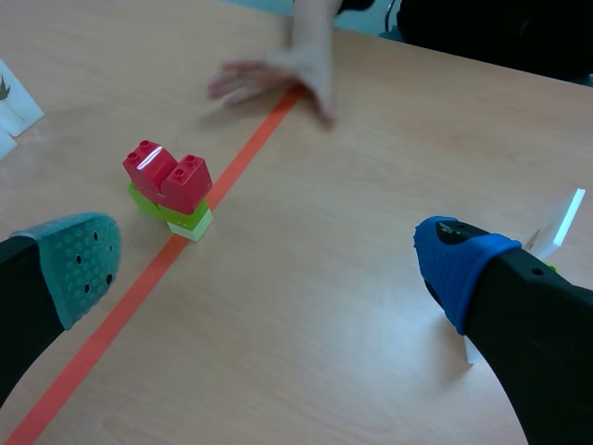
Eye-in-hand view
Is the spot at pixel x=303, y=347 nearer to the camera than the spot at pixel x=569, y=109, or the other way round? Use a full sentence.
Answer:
For the spot at pixel x=569, y=109 versus the spot at pixel x=303, y=347, closer to the camera is the spot at pixel x=303, y=347.
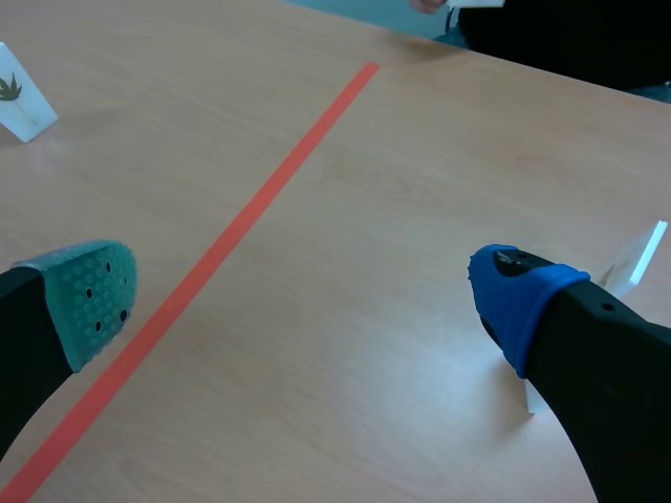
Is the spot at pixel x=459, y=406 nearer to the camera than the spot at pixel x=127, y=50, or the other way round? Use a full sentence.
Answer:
For the spot at pixel x=127, y=50 versus the spot at pixel x=459, y=406, closer to the camera is the spot at pixel x=459, y=406.
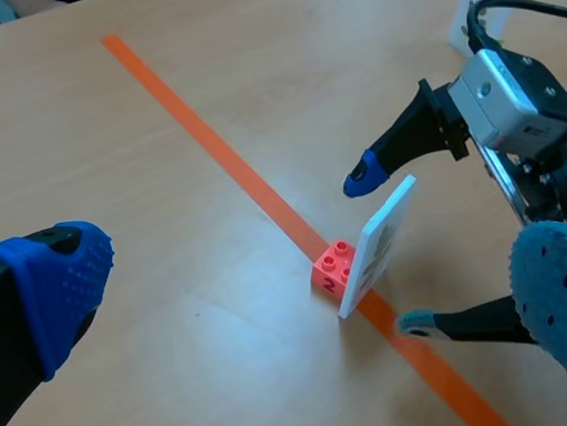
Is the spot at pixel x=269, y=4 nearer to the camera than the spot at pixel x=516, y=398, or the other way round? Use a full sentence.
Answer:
For the spot at pixel x=516, y=398 versus the spot at pixel x=269, y=4, closer to the camera is the spot at pixel x=516, y=398.
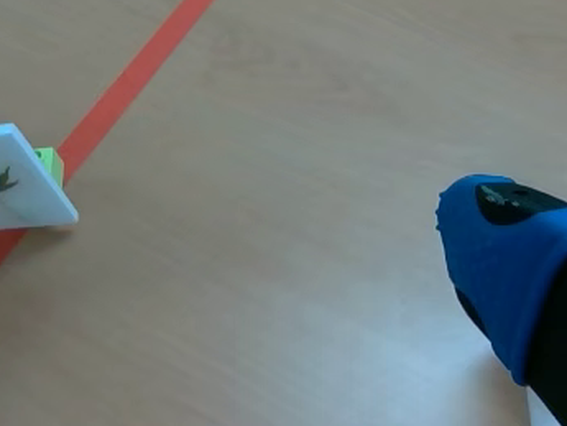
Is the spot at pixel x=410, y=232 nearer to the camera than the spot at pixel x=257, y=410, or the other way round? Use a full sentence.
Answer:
For the spot at pixel x=257, y=410 versus the spot at pixel x=410, y=232, closer to the camera is the spot at pixel x=257, y=410.
